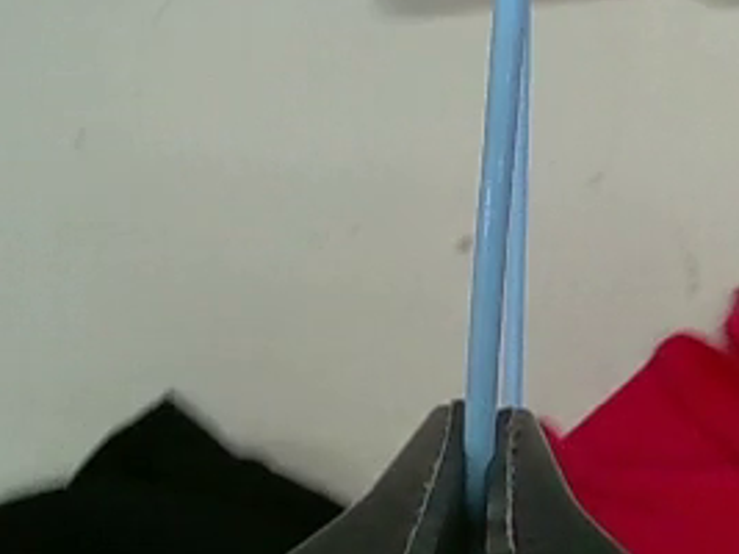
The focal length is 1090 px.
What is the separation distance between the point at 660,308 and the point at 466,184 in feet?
0.370

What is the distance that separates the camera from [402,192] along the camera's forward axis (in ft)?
1.766

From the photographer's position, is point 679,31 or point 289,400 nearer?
point 289,400

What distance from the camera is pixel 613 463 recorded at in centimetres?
45.3

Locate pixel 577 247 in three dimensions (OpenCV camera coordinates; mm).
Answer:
(100, -14, 516)

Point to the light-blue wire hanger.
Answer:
(516, 42)

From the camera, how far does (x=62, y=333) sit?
1.766 ft

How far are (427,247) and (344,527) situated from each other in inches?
16.87

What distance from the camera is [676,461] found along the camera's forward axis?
445 mm

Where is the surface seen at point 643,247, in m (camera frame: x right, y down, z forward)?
(0.132, -0.014, 0.511)

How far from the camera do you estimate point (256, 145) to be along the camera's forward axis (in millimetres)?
558

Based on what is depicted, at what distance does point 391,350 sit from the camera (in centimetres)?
51.2

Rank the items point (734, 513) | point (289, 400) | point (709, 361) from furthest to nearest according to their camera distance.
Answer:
point (289, 400) > point (709, 361) > point (734, 513)

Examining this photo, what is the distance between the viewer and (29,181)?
1.866ft

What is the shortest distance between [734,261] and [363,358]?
0.598 feet

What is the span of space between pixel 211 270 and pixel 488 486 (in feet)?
1.426

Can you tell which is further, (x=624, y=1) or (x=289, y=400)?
(x=624, y=1)

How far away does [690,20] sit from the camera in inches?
21.60
